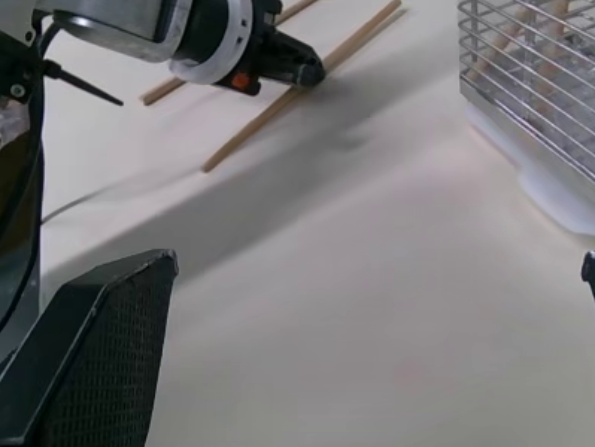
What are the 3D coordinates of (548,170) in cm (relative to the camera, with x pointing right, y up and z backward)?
(12.7, 2.7, -29.9)

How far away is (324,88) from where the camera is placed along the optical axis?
42.2 cm

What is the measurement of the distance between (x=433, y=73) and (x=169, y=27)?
0.190 meters

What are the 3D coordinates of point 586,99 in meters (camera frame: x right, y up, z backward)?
(0.131, 0.056, -0.266)

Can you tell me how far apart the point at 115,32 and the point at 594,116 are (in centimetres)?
22.7

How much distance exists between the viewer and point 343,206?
32.0 centimetres

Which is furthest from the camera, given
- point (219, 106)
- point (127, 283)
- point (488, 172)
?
point (219, 106)

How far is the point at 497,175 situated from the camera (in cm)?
30.9

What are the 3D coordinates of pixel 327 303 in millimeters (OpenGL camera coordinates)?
(14, -37, -269)

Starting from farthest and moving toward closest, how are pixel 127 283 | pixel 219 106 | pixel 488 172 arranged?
pixel 219 106, pixel 488 172, pixel 127 283

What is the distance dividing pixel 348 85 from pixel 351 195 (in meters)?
0.123

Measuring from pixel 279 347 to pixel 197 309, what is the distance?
0.169 ft

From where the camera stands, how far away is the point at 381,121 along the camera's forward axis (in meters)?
0.376

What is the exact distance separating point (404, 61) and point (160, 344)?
37.3cm

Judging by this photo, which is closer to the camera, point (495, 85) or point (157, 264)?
point (157, 264)

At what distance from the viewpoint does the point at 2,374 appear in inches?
2.45

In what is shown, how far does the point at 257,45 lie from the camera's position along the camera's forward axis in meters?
0.359

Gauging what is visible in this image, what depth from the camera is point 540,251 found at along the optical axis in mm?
264

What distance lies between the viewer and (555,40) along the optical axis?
0.263m

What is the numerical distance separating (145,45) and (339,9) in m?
0.260

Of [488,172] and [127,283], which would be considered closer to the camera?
[127,283]

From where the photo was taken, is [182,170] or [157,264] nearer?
[157,264]

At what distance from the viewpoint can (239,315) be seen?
10.78 inches
